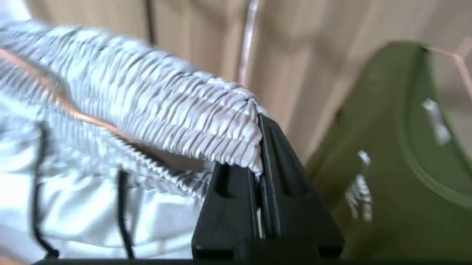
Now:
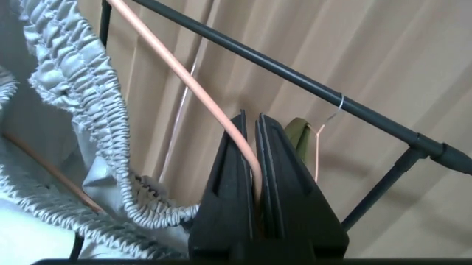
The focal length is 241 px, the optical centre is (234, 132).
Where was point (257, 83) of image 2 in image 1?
[334, 12]
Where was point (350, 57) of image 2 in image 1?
out of view
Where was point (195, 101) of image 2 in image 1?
[258, 52]
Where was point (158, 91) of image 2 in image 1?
[216, 49]
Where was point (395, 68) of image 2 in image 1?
out of view
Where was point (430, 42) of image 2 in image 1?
out of view
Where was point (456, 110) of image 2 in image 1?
out of view
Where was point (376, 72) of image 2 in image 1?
out of view
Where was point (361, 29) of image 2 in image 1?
out of view
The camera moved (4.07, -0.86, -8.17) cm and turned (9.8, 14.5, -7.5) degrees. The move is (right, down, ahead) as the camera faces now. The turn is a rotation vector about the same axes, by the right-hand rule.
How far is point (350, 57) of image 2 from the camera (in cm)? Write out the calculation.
Same point in image 1: out of view, so can't triangulate
Estimated depth ≈ 61.5 cm
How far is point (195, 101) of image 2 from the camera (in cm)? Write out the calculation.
Same point in image 1: (258, 52)
Lens distortion: small
With the camera's turn undone = (258, 52) rotated by (-9.8, -14.5, 7.5) degrees = (204, 95)
Disparity in x = 204 - 195 = 9 px, too small to triangulate
Estimated depth ≈ 80.1 cm
